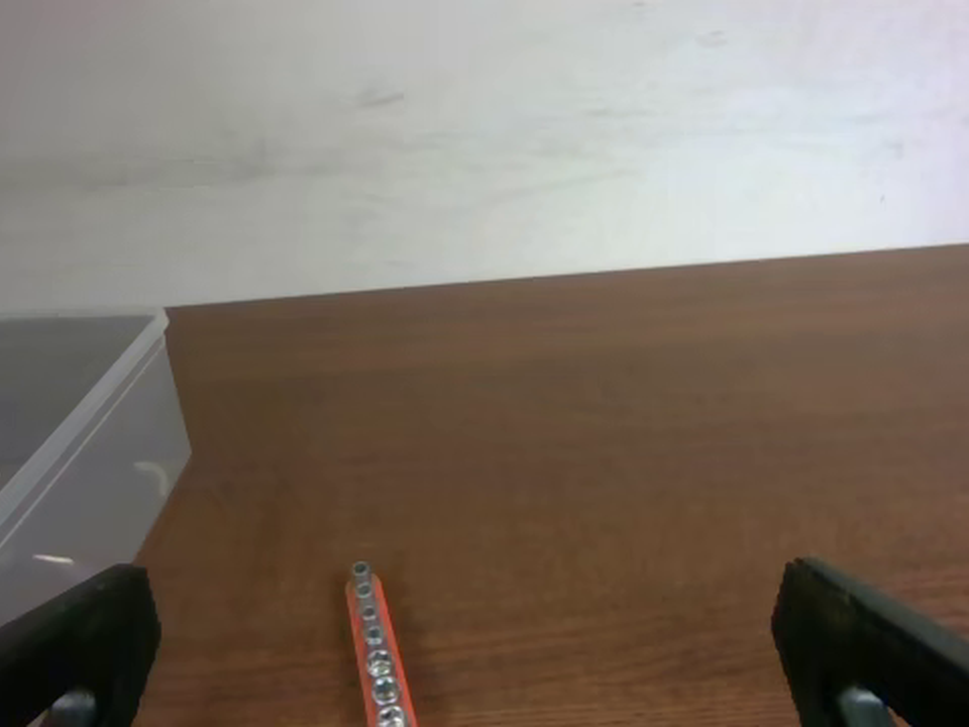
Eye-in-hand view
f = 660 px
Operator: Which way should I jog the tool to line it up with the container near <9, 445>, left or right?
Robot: Left
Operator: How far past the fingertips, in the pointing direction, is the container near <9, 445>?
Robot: 28.0 centimeters
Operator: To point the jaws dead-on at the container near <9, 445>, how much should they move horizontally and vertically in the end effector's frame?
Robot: Left: 29.6 centimeters, down: 15.7 centimeters
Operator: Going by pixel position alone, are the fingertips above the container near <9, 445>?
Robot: No
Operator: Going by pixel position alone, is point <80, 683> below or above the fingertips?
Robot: Below
